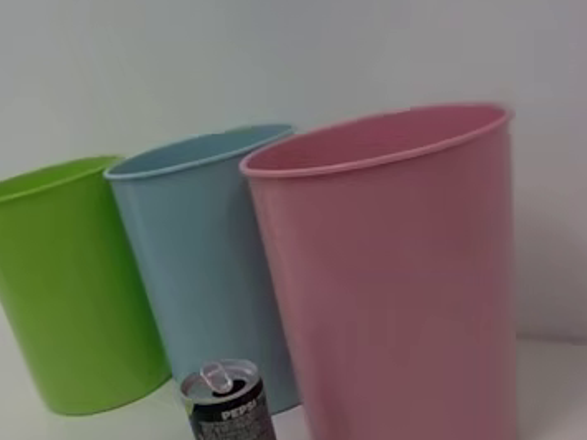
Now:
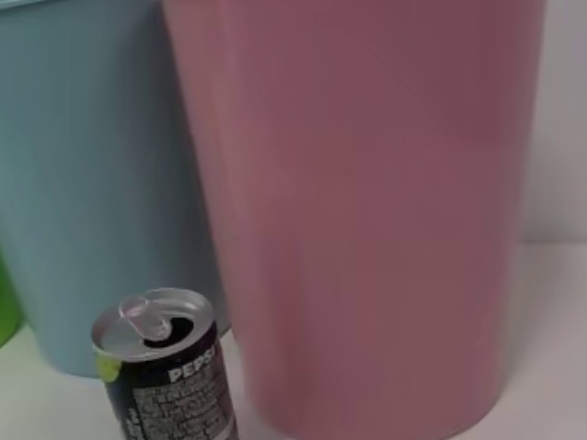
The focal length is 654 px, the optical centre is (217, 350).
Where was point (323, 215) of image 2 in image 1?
[335, 320]
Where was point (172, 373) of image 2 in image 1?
[224, 413]
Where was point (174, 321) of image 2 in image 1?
[235, 381]
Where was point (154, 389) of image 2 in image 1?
[213, 423]
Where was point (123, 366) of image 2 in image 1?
[194, 406]
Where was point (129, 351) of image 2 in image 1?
[200, 397]
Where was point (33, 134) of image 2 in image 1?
[176, 249]
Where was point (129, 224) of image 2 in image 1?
[238, 311]
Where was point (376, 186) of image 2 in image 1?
[367, 304]
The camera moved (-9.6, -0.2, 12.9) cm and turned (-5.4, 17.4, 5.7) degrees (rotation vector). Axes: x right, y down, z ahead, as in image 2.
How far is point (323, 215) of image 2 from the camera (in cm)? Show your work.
In image 1: (335, 320)
Lens distortion: small
Corrected for the turn = (335, 320) rotated by (5.4, -17.4, -5.7) degrees = (128, 256)
Parallax in x = 128 − 323 = -195 px
Pixels from centre = 128 − 217 = -89 px
Depth = (focal length × move right − pixels from centre × move ahead) / parallax = (654 × (-9.6) − (-89) × 12.9) / (-195) = (-6278.4 − (-1148.1)) / (-195) = -5130.3 / (-195) = 26.3 cm
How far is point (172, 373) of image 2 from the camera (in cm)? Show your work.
In image 1: (224, 413)
Lens distortion: small
Corrected for the turn = (224, 413) rotated by (5.4, -17.4, -5.7) degrees = (24, 361)
Parallax in x = 24 − 172 = -148 px
Pixels from centre = 24 − 217 = -193 px
Depth = (focal length × move right − pixels from centre × move ahead) / parallax = (654 × (-9.6) − (-193) × 12.9) / (-148) = (-6278.4 − (-2489.7)) / (-148) = -3788.7 / (-148) = 25.6 cm
